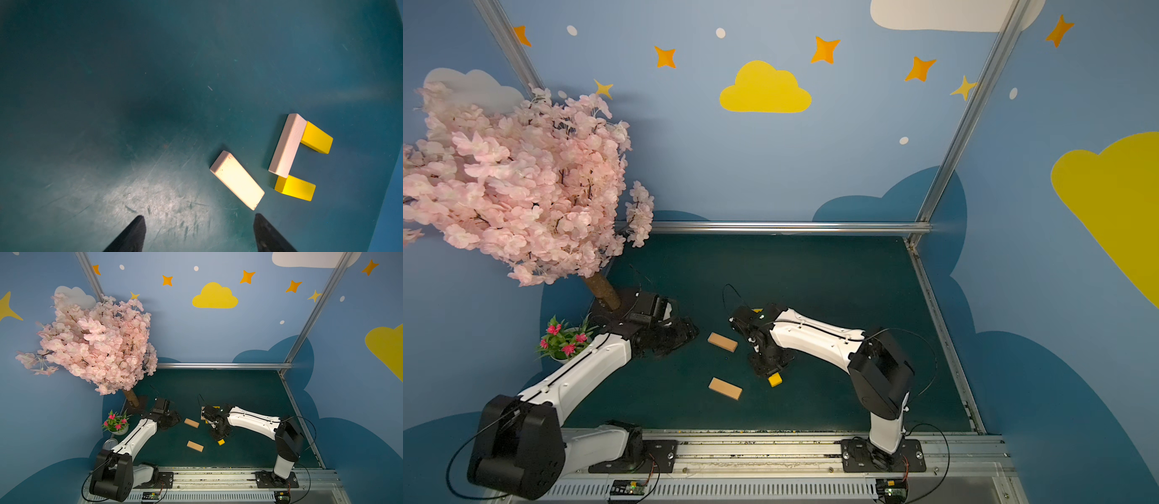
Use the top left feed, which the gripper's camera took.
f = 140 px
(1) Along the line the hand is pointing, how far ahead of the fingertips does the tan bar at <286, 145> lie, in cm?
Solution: 10.5 centimeters
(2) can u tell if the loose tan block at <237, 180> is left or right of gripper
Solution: Right
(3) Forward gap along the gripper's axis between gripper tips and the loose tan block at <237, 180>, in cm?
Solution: 6.4 centimeters
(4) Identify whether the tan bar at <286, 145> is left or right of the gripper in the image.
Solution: Right
